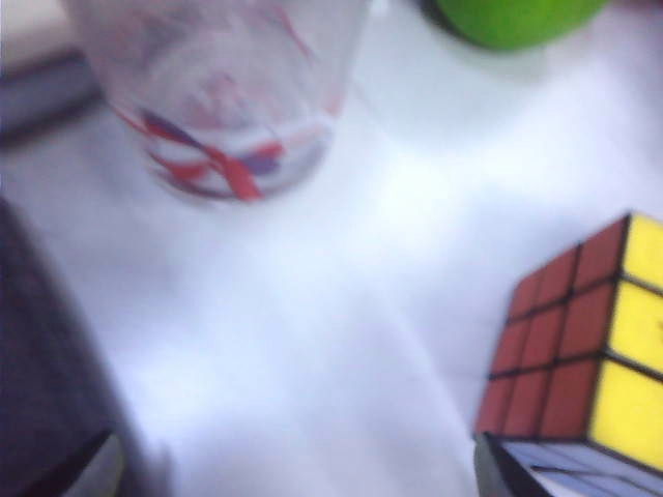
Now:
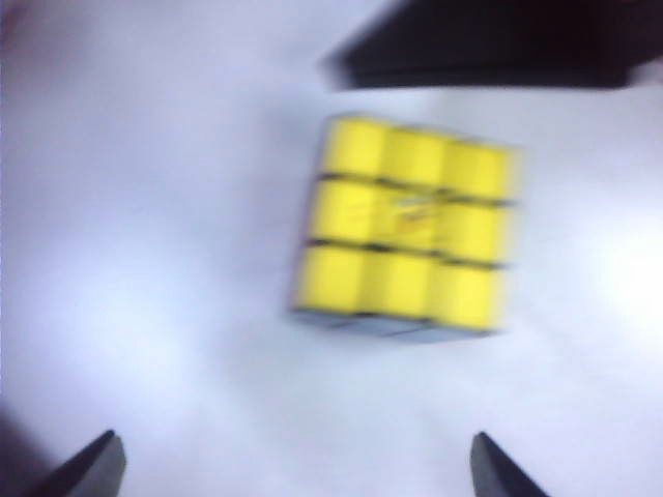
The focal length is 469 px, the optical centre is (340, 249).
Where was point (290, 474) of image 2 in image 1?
out of view
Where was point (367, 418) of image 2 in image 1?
out of view
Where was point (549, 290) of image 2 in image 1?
out of view
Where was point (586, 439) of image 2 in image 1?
out of view
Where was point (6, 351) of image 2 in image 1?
out of view
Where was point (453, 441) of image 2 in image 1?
out of view
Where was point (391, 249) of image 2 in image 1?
out of view
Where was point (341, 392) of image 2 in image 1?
out of view
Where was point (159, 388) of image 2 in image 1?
out of view
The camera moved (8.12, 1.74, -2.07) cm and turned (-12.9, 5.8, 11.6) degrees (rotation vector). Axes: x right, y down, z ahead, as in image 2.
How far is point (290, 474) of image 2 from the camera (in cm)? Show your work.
Same point in image 1: out of view, so can't triangulate
Depth by eye ~ 16.4 cm
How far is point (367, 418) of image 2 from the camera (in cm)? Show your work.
Same point in image 1: out of view, so can't triangulate
Depth by eye ~ 17.3 cm
